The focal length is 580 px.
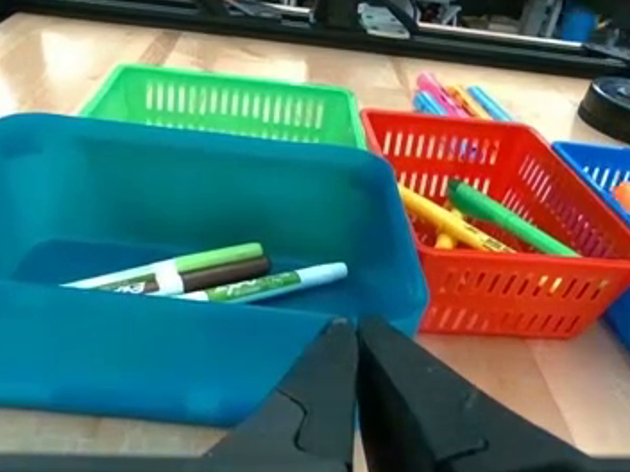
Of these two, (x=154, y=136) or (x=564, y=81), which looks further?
(x=564, y=81)

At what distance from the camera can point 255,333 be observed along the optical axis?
0.182m

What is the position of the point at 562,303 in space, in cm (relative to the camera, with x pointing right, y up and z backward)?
(11.1, -3.0, -26.6)

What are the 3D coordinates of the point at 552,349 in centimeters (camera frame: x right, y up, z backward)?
(11.4, -5.5, -28.6)

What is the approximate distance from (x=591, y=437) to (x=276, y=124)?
0.247 m

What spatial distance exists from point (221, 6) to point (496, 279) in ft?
1.687

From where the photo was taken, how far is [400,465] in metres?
0.077

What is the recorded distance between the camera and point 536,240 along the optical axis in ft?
1.017

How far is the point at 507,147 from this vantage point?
0.369m

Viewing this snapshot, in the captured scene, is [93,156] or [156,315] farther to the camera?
[93,156]

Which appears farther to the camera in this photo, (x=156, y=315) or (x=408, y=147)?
(x=408, y=147)

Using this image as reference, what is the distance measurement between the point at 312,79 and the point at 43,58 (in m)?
0.248

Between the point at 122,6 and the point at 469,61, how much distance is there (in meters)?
0.397

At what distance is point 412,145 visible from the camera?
36.5 centimetres

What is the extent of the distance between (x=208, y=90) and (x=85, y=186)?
4.61 inches

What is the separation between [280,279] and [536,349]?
0.417 feet

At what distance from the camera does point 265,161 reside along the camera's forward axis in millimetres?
275

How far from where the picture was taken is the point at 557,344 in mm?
289

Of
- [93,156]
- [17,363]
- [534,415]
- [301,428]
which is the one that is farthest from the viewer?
[93,156]

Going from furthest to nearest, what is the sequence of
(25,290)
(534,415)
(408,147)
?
(408,147), (534,415), (25,290)

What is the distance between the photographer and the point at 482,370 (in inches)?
10.45

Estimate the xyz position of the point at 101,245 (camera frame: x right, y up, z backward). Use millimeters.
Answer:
(-109, -5, -295)

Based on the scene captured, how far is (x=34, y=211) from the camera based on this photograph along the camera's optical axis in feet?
0.912
